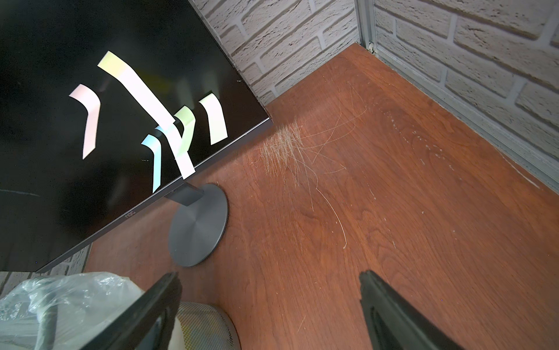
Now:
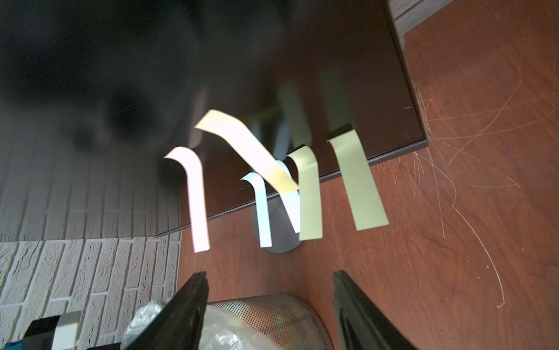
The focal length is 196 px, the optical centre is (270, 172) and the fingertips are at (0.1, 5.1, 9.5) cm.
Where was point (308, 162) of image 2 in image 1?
[190, 120]
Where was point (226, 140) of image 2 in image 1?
[122, 84]
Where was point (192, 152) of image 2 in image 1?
[95, 94]
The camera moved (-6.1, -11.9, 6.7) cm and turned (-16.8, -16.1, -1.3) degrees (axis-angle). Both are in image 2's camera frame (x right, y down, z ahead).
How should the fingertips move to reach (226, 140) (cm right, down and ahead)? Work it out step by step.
In image 1: (122, 84)
Lens distortion: small, but non-square pixels can throw off triangulation
Depth by eye ≈ 13.7 cm
Right of the camera ≈ -3.1 cm
Down from the camera ≈ -2.0 cm
Offset = (right, down, depth) - fingertips = (-3.1, -2.0, 13.7) - (0.1, 5.1, 9.5) = (-3.2, -7.1, 4.2) cm
Between the fingers? no
